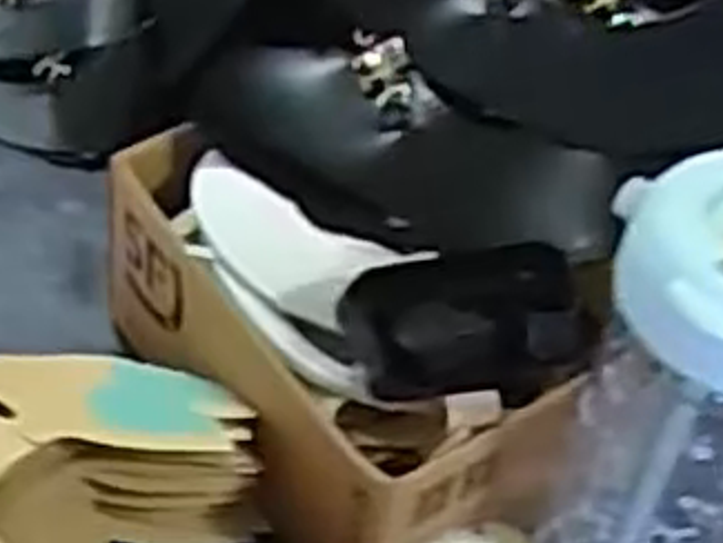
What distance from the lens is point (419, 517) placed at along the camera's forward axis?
540mm

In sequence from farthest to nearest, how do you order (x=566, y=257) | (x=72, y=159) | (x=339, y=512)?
(x=72, y=159)
(x=566, y=257)
(x=339, y=512)

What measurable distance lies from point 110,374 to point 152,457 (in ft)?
0.18

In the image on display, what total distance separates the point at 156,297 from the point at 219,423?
0.09 metres

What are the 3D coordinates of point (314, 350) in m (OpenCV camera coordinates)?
(-0.018, 0.030, 0.562)

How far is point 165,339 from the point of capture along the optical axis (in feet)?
2.07

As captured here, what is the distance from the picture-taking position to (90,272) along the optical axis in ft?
2.35

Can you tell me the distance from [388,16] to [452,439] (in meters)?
0.22

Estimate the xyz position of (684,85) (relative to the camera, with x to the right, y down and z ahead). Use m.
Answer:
(0.134, -0.077, 0.627)

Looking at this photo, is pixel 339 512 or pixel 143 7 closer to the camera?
pixel 339 512

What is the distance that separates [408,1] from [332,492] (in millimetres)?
234

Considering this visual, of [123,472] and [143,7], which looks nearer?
[123,472]

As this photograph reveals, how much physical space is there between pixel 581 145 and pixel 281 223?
13.3cm

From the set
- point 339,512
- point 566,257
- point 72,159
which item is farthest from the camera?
point 72,159

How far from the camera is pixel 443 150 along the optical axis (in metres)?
0.65

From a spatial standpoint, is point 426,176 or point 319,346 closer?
point 319,346

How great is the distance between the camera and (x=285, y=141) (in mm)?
654

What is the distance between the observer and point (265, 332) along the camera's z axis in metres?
0.56

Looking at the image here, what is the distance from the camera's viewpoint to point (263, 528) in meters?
0.60

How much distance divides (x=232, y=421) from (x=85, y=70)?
0.30m

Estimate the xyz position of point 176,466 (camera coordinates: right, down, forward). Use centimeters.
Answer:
(-7.0, 7.4, 55.5)

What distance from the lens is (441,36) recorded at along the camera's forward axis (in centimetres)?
65.6

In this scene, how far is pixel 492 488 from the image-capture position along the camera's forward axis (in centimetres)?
56.6
